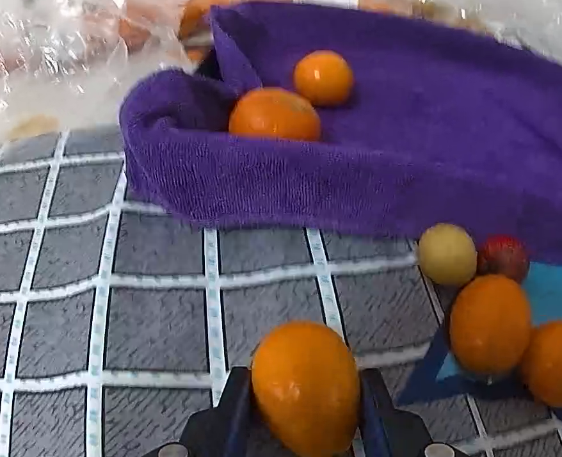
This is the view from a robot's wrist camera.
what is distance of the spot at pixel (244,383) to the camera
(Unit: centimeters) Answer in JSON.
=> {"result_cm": 10.3}
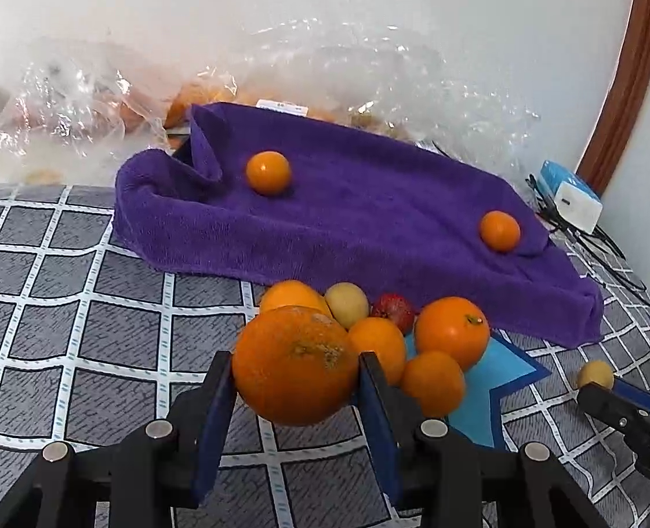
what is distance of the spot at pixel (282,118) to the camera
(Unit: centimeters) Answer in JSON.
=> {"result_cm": 33.2}
